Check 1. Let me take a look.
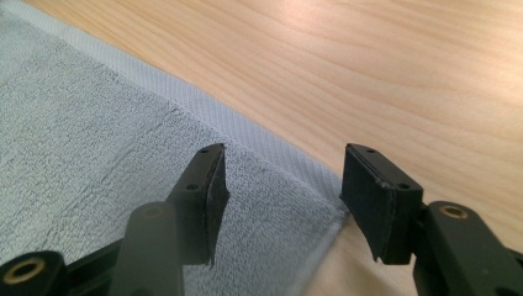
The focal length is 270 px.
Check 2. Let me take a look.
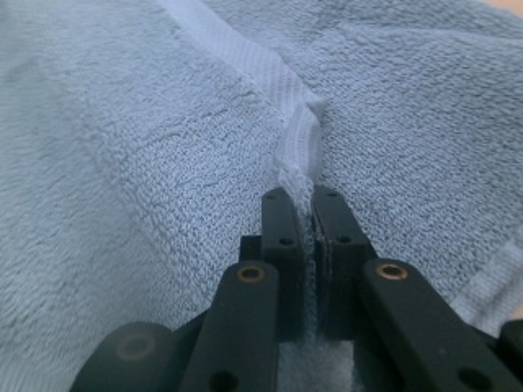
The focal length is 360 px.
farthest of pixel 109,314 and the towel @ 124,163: The towel @ 124,163
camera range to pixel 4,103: 19 cm
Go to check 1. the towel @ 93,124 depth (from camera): 16 cm
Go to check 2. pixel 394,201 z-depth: 11 cm
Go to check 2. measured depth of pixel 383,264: 7 cm
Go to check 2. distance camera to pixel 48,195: 15 cm
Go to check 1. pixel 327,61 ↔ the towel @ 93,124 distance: 15 cm
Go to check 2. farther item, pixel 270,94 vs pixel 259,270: Pixel 270,94
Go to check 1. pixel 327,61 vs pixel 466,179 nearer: Pixel 466,179
